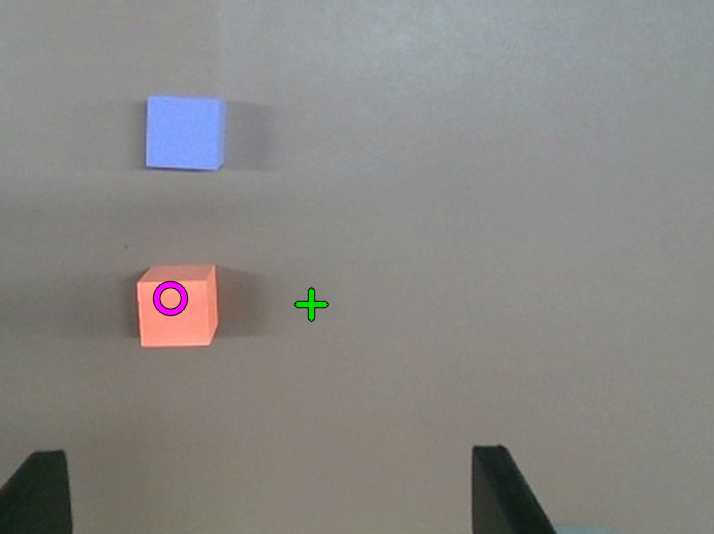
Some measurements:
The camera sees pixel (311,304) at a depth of 67.7 cm.
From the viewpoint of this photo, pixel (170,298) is 60.2 cm away.
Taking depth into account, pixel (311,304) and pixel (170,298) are 14.2 cm apart.
